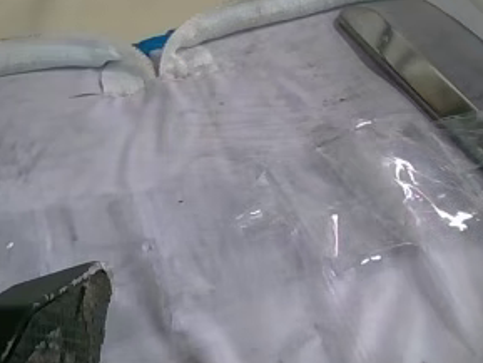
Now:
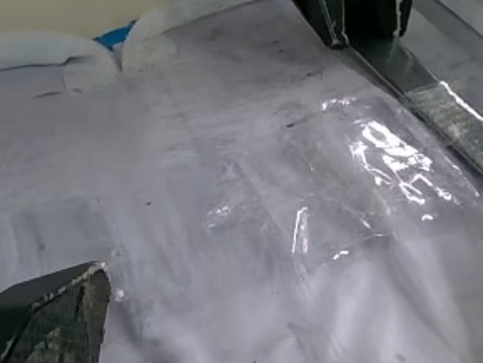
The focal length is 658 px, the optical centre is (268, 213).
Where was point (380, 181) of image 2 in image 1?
[410, 194]
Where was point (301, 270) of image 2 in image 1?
[330, 273]
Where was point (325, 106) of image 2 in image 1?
[358, 124]
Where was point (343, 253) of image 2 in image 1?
[372, 258]
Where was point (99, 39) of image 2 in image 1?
[137, 45]
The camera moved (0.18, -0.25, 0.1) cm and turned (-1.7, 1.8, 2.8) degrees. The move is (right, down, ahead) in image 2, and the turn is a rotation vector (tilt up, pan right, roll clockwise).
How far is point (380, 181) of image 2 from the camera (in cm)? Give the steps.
In image 1: (410, 194)
Lens distortion: small
Corrected for the turn = (410, 194) rotated by (1.7, -1.8, -2.8) degrees = (387, 168)
Parallax in y = 168 - 181 = -13 px
Pixels from centre = 168 - 213 = -45 px
Depth = (focal length × move down - pixels from centre × move ahead) / parallax = (658 × (-0.25) - (-45) × 0.1) / (-13) = (-164.5 - (-4.5)) / (-13) = -160 / (-13) = 12.3 cm
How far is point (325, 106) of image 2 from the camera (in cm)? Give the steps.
In image 1: (358, 124)
Lens distortion: small
Corrected for the turn = (358, 124) rotated by (1.7, -1.8, -2.8) degrees = (332, 101)
Parallax in x = 332 - 325 = 7 px, too small to triangulate
Depth by eye ≈ 13.0 cm
